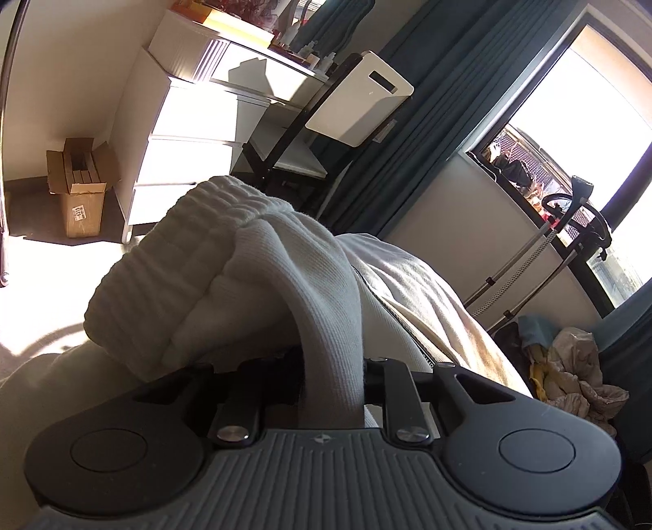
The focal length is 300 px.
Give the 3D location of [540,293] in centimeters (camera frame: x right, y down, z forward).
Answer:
(111.7, 10.5, 127.5)

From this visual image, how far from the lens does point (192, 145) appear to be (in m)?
0.782

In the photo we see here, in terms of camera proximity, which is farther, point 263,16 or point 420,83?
point 420,83

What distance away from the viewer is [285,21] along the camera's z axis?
2.850 feet

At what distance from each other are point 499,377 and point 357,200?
4.763 feet

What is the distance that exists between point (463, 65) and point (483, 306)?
124.5 cm

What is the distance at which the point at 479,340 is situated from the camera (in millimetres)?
370

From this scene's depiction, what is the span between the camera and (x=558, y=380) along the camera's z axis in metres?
0.901

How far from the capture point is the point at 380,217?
163.0 cm

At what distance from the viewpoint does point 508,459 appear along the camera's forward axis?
4.5 centimetres

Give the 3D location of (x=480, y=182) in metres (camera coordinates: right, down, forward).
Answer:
(0.804, -0.462, 1.365)

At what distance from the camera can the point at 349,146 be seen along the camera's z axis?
1154mm

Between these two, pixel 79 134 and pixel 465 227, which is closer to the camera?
pixel 79 134

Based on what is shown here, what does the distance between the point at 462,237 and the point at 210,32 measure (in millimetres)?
1421

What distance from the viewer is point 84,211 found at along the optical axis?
2.439 ft

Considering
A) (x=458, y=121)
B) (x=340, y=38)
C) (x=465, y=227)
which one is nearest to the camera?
(x=340, y=38)

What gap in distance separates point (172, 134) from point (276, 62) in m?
0.359

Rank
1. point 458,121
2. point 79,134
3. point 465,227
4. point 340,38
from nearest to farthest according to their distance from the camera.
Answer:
point 79,134 < point 340,38 < point 458,121 < point 465,227

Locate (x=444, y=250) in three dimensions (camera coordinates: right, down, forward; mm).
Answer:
(645, -121, 1531)

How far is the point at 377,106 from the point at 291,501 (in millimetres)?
1142

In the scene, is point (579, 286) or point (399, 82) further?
point (579, 286)

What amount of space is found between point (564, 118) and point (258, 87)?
5.407ft

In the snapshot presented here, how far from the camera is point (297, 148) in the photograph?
127.6cm
